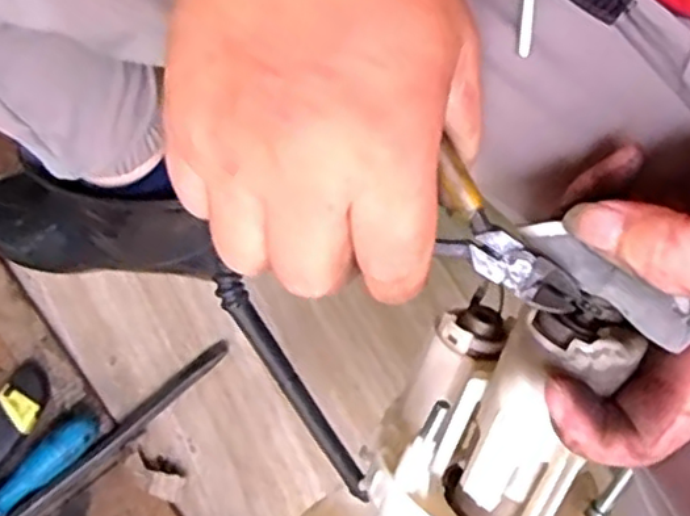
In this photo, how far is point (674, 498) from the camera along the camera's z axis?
245 mm

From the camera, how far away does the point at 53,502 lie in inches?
24.49

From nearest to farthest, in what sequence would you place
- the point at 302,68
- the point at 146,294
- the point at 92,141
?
1. the point at 302,68
2. the point at 92,141
3. the point at 146,294

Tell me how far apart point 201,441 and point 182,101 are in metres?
0.456

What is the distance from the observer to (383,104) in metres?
0.210

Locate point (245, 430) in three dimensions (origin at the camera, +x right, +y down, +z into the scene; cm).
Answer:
(-8.1, 13.9, 64.6)

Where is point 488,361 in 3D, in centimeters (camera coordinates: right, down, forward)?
(5.4, 3.9, 29.9)

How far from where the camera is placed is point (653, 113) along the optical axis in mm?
298

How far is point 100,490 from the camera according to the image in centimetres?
62.5

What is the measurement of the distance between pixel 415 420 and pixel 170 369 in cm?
38.8

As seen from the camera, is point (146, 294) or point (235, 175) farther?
point (146, 294)

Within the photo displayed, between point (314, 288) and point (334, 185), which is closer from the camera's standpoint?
point (334, 185)

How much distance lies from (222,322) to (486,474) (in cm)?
42.7

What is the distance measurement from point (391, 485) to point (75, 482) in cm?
40.8

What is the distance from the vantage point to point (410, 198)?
0.738 ft

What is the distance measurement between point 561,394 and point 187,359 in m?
0.473

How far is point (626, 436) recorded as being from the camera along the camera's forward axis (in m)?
0.245

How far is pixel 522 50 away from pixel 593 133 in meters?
0.042

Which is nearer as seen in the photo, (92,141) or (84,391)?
(92,141)

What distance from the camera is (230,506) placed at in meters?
0.621

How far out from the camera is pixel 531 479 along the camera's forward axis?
0.279 metres

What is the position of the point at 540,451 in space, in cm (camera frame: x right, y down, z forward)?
(6.7, 6.6, 27.1)

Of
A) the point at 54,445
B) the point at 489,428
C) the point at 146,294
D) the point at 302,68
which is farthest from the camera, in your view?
the point at 146,294
